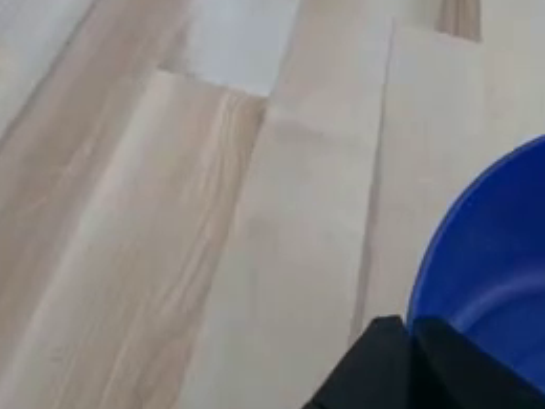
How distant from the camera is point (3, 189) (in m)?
0.224

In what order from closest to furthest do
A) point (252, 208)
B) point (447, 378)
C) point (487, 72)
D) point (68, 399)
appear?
point (447, 378)
point (68, 399)
point (252, 208)
point (487, 72)

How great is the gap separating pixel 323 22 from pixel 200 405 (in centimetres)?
19.2

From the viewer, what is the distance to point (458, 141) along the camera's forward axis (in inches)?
10.81

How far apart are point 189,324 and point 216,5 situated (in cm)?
16.1

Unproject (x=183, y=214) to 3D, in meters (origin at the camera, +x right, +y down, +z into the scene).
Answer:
(-0.028, 0.004, 0.228)

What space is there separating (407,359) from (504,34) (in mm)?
286

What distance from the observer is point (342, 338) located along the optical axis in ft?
0.677

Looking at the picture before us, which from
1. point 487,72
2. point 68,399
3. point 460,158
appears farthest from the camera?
point 487,72

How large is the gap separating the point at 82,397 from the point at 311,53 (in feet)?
0.575

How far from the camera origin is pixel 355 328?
20.9 cm

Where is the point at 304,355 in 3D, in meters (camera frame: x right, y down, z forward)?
(0.010, 0.045, 0.201)

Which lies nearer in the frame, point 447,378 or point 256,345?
point 447,378

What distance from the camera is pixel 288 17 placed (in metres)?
0.311

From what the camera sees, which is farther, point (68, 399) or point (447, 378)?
point (68, 399)

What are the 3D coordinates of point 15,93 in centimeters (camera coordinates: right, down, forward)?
(-8.9, -3.9, 25.2)

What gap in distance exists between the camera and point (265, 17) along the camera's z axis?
12.11 inches

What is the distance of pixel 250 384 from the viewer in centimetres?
19.2

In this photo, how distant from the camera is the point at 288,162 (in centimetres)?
25.2

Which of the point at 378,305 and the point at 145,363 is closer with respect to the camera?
the point at 145,363

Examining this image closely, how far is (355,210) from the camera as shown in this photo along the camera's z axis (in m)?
0.241

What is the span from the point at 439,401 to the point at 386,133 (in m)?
0.200
